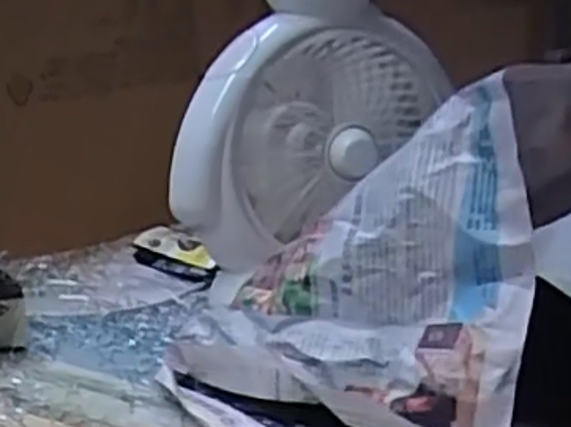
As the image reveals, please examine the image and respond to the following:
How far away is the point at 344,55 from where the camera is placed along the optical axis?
31.56 inches

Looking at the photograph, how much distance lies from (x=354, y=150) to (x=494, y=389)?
0.846ft

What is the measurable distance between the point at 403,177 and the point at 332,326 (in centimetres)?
10.1

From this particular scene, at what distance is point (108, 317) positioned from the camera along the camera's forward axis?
0.75 m

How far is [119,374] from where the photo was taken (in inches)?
26.47

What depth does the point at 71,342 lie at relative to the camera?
0.71 m

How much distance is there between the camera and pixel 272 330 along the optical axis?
1.988ft

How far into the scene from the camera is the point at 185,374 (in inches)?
25.57

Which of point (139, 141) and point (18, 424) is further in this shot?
point (139, 141)

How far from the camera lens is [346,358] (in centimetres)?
58.2

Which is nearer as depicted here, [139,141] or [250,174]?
[250,174]

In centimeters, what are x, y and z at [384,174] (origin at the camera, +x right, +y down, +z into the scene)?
(5.8, -2.4, 58.3)

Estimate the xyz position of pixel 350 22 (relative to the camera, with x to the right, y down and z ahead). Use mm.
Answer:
(51, -151, 761)

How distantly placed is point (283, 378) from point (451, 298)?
0.11 meters

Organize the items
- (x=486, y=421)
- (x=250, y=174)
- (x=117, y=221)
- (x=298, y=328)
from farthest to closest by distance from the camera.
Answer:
(x=117, y=221), (x=250, y=174), (x=298, y=328), (x=486, y=421)

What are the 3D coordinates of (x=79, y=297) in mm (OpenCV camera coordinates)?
(-172, 71, 785)

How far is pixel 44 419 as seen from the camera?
609 mm

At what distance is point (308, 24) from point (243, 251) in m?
0.18

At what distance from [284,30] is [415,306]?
268 mm

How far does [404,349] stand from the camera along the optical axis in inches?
22.39

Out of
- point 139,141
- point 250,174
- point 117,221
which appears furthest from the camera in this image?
point 117,221

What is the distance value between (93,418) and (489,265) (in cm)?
26.8

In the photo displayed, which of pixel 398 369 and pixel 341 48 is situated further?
pixel 341 48
